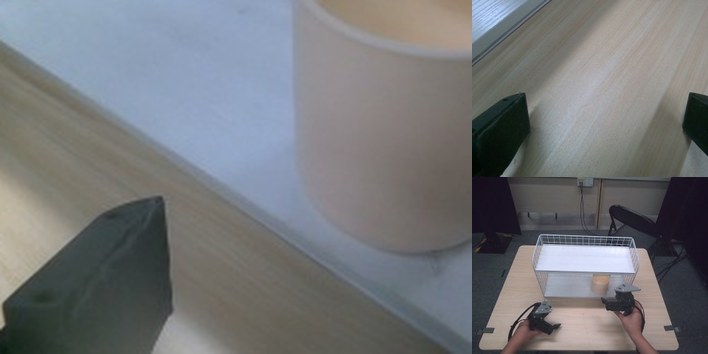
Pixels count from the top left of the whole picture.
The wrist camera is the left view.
Operator: Does the camera see point (400, 204) at a greater distance than the cream mug at (430, 88)?
Robot: Yes.
Operator: What depth would a depth sensor at the camera report for point (154, 105), in centimeters? Digits only.
Robot: 25.1
Operator: Where along the depth axis is point (423, 310), counting from the camera, in centimeters? Digits only.
Robot: 16.6
Operator: What's the range from the camera to point (220, 81), in centimeters? Digits only.
Robot: 25.7
Operator: Depth-wise, which is further back, point (151, 31) or point (404, 300)?
Robot: point (151, 31)
